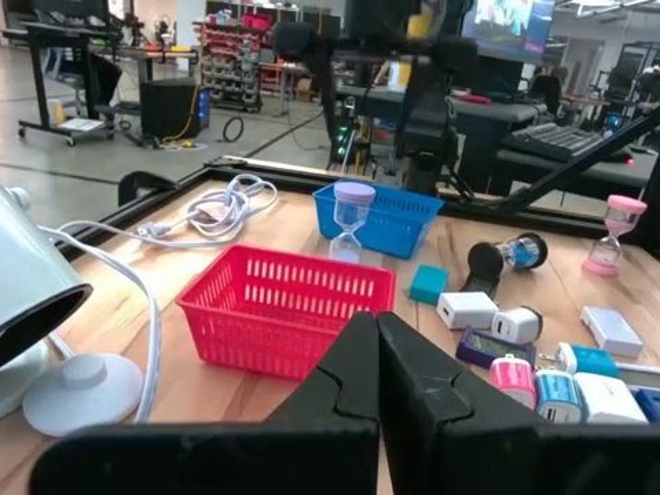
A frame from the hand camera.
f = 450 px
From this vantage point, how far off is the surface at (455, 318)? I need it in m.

The depth of the surface at (455, 318) is 0.416 meters.

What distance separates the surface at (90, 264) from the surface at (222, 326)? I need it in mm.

distance from the surface at (90, 264) to the surface at (222, 326) is roughly 225 millimeters

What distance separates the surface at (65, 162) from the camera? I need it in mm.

From the lens, the surface at (65, 162) is about 3385 millimeters away.

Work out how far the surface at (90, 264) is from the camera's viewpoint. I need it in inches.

From the lens, the surface at (90, 264) is about 18.1 inches away.

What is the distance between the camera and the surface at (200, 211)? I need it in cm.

From the viewpoint of this photo, the surface at (200, 211) is 59.7 centimeters away.

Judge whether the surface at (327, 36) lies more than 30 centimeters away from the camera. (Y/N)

Y.

